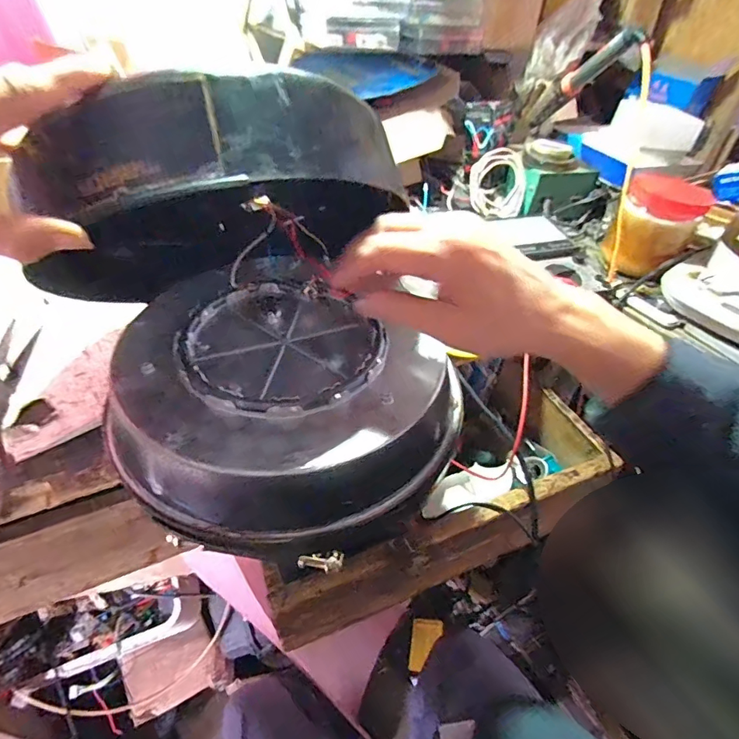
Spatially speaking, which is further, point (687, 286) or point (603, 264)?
point (603, 264)

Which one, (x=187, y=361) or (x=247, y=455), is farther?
(x=187, y=361)

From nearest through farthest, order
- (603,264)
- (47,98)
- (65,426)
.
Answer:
(47,98), (65,426), (603,264)

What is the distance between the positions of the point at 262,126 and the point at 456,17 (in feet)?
1.69

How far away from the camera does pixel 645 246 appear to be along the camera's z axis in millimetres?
583

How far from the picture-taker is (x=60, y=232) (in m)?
0.25

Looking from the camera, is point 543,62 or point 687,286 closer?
point 687,286

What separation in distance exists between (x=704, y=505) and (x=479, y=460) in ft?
0.76

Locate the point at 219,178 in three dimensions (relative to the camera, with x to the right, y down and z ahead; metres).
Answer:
(-0.081, -0.102, 0.253)

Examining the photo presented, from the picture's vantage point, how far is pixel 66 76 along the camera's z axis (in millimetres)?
242

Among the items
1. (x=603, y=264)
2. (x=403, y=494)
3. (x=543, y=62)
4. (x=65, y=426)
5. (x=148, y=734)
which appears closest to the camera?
(x=403, y=494)

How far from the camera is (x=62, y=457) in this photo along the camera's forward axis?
384 millimetres

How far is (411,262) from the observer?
0.921ft

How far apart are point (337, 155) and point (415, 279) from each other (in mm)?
90

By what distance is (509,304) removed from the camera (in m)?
0.28

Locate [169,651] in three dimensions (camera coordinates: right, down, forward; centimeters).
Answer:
(-35.8, 50.8, 80.7)

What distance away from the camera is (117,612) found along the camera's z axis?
2.463ft

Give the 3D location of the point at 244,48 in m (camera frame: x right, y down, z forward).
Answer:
(-0.206, -0.528, 0.784)

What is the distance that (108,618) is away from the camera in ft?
2.45

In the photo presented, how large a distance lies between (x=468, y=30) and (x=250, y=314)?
1.767 ft

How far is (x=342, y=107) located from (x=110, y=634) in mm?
858

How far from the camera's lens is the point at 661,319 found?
0.55 m

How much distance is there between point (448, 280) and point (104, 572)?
1.505 feet
